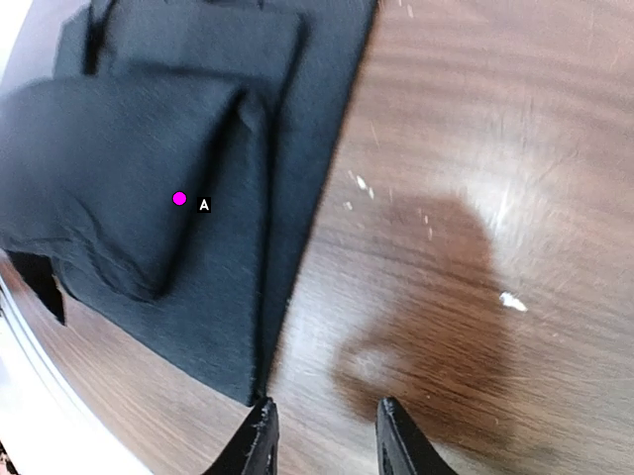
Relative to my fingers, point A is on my left.
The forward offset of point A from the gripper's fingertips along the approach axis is 5.3 cm.
